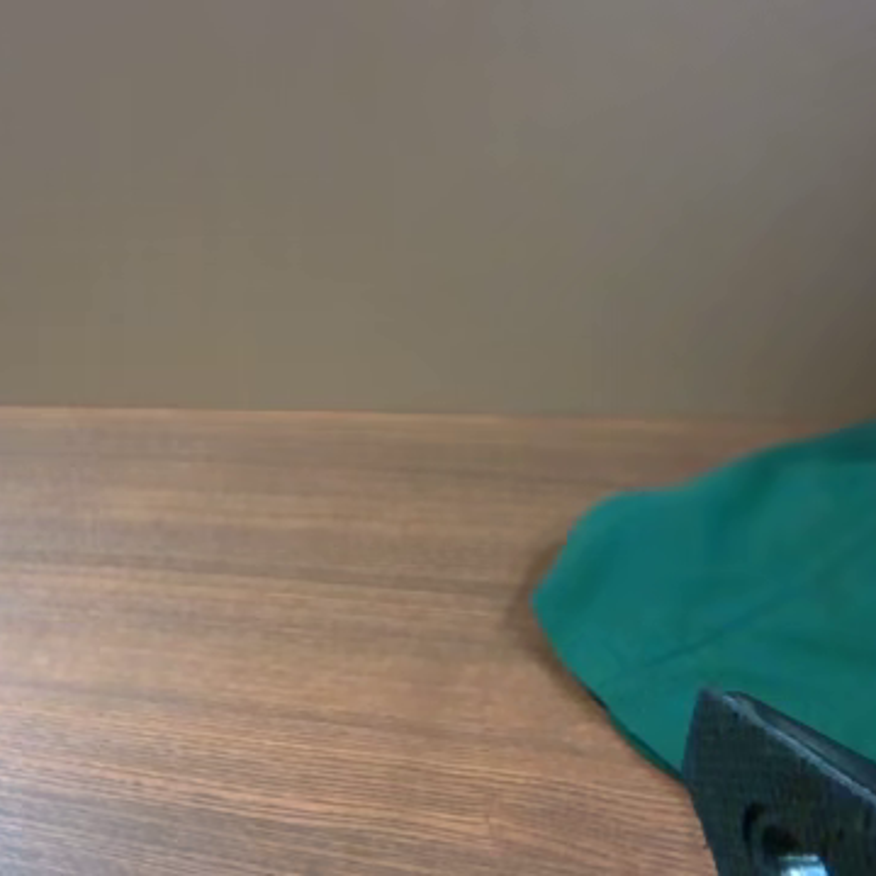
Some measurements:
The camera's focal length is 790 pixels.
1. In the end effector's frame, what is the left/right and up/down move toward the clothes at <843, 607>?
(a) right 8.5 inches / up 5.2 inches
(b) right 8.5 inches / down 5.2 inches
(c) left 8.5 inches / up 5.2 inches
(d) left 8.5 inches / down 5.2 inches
b
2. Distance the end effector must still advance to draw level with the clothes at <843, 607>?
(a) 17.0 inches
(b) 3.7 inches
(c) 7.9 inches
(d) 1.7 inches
c
